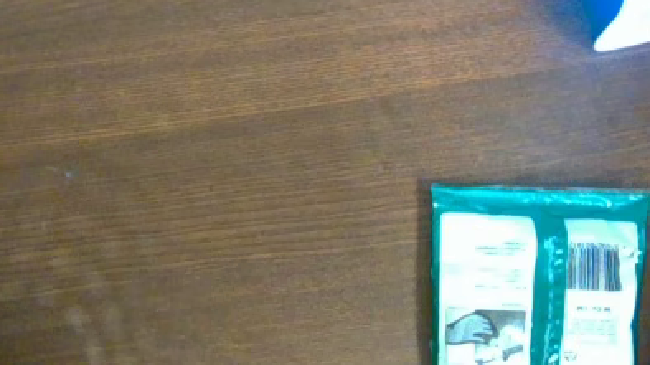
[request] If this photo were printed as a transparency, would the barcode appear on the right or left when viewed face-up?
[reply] right
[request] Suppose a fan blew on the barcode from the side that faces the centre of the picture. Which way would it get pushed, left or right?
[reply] right
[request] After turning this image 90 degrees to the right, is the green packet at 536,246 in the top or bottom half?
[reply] bottom
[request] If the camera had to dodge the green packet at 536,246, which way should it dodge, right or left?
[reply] left
